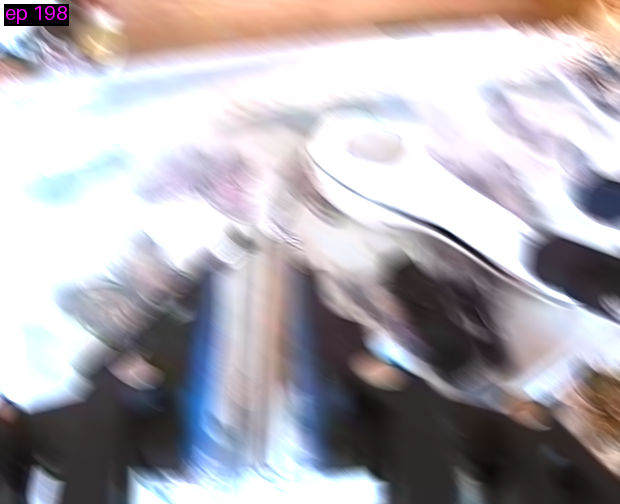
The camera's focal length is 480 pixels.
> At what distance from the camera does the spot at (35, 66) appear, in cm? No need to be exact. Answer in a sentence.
The depth at the spot at (35, 66) is 19 centimeters.
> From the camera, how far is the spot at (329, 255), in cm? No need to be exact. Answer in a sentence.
The z-distance from the camera to the spot at (329, 255) is 21 centimeters.
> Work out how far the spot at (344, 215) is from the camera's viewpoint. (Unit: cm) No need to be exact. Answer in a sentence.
The depth at the spot at (344, 215) is 23 centimeters.
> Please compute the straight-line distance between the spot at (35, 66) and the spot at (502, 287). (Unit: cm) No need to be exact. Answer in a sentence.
The spot at (35, 66) and the spot at (502, 287) are 25 centimeters apart.
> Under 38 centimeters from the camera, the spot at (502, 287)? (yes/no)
Yes
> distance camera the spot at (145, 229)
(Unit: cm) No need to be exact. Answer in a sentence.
The estimated depth of the spot at (145, 229) from the camera is 20 centimeters.
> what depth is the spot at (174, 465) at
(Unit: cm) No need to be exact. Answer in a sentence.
The spot at (174, 465) is at a depth of 7 centimeters.
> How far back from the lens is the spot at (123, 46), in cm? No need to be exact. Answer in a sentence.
Along the camera's viewing axis, the spot at (123, 46) is 27 centimeters out.
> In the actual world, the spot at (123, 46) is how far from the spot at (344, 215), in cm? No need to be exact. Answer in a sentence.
Taking depth into account, the spot at (123, 46) and the spot at (344, 215) are 18 centimeters apart.
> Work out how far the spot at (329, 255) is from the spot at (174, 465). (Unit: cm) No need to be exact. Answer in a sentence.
Measured in 3D, the distance from the spot at (329, 255) to the spot at (174, 465) is 15 centimeters.
